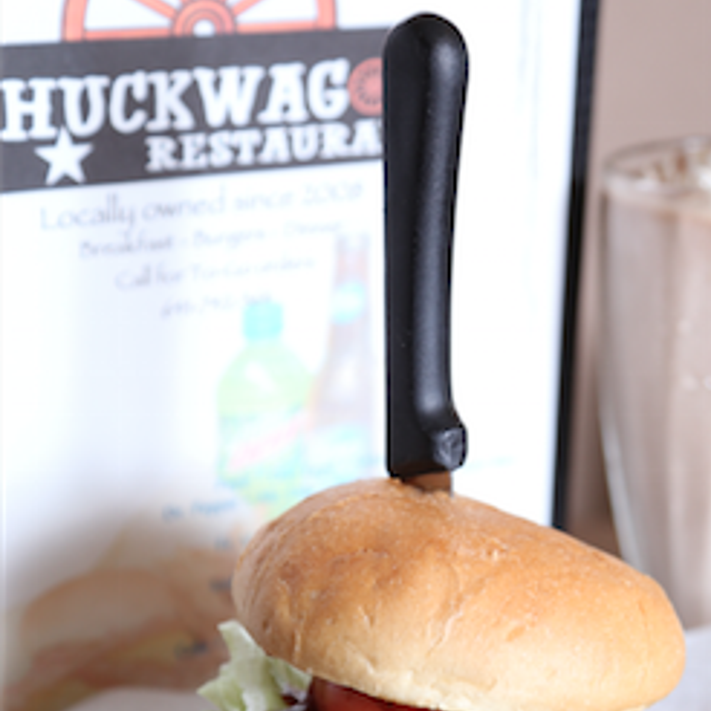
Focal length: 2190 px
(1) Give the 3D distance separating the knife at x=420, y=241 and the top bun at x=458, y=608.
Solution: about 9.8 centimetres
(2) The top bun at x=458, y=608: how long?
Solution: about 11.3 centimetres
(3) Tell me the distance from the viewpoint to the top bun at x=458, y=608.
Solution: about 54.4 centimetres
